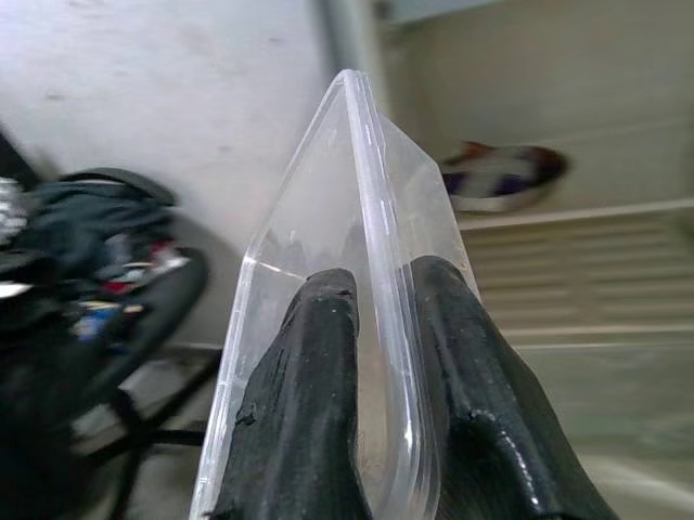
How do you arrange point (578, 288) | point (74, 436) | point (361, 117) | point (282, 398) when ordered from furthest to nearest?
point (74, 436), point (578, 288), point (361, 117), point (282, 398)

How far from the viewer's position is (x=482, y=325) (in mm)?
69

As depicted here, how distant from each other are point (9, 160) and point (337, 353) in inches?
46.94

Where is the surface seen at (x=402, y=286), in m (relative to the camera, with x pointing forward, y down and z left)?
(0.087, 0.006, -0.011)

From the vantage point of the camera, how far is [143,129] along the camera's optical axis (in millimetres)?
950

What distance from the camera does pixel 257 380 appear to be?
2.62 inches

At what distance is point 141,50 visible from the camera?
2.823 feet

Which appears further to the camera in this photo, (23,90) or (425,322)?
(23,90)

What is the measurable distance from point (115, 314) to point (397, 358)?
33.04 inches

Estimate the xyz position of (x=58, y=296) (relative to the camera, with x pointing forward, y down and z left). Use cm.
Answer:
(77.8, 7.2, 51.7)

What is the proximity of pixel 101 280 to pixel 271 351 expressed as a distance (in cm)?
90.6

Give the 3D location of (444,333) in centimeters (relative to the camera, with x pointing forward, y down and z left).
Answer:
(6.9, 1.2, -1.5)

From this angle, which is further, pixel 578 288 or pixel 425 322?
pixel 578 288

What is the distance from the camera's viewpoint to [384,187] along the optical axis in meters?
0.108

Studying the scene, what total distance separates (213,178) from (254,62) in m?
0.271

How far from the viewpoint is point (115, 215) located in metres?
0.878

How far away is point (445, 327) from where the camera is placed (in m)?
0.070

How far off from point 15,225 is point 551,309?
924 mm

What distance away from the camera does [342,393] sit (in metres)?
0.060

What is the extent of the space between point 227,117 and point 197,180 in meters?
0.173

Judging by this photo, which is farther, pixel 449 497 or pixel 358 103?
pixel 358 103

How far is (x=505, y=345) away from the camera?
68 millimetres

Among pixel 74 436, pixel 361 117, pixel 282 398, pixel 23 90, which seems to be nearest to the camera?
pixel 282 398
